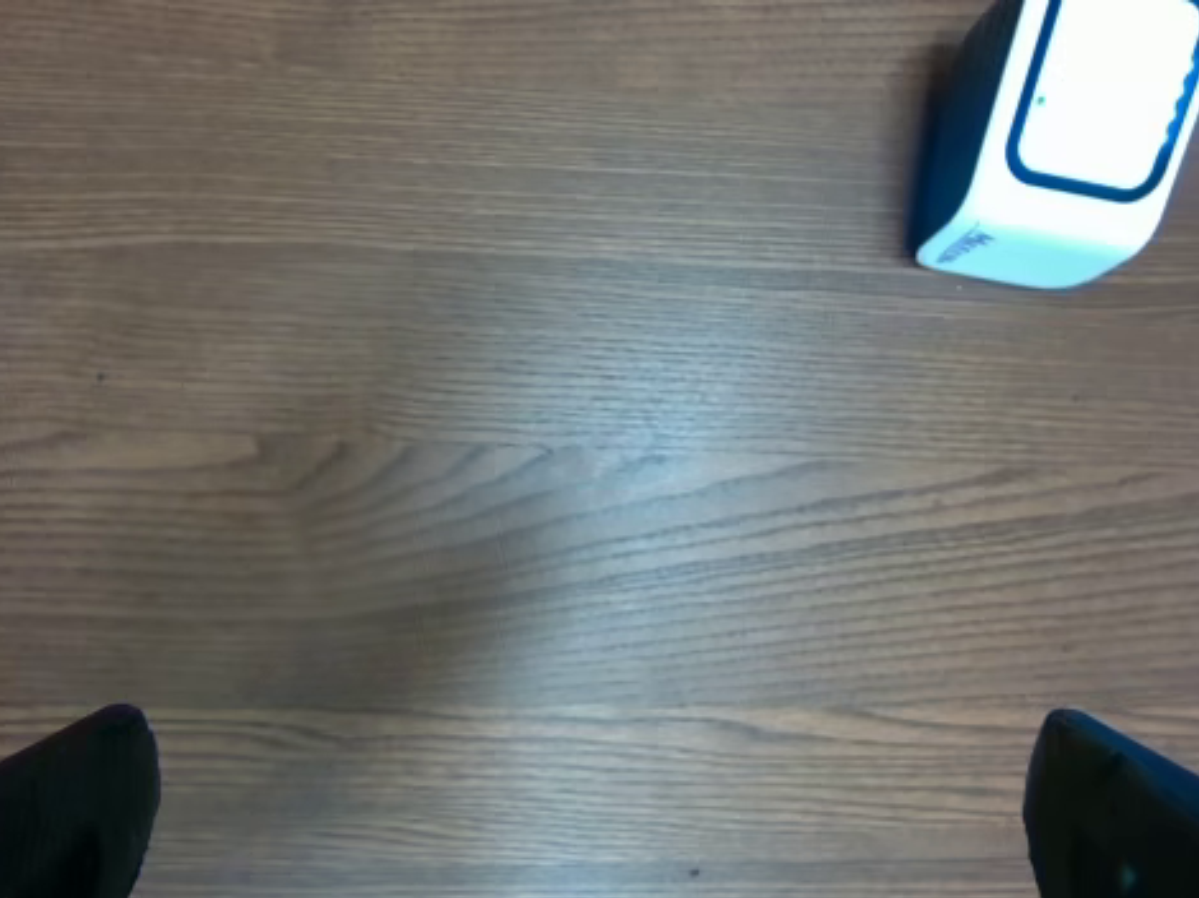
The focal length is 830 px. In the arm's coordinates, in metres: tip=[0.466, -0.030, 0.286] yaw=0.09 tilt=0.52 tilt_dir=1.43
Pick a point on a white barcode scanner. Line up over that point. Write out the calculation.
White barcode scanner: pixel (1072, 100)
Going straight down, the gripper lands at: (497, 564)
Offset right in the picture ≈ 0.232 m
Offset up in the picture ≈ 0.198 m
Picture right, in the arm's axes = (cos(yaw), sin(yaw)) = (cos(0.09), sin(0.09)) = (0.996, 0.090)
Picture up, in the arm's axes = (-sin(yaw), cos(yaw)) = (-0.090, 0.996)
Move = offset right · picture right + offset up · picture up = 0.232 · (0.996, 0.090) + 0.198 · (-0.090, 0.996) = (0.213, 0.218) m
Target = tip + move = (0.466, -0.030) + (0.213, 0.218) = (0.679, 0.188) m
Length of the move = √(0.213² + 0.218²) = 0.305 m
Lined up before moving (within 0.02 m)? 0.305 ≥ 0.02, so no
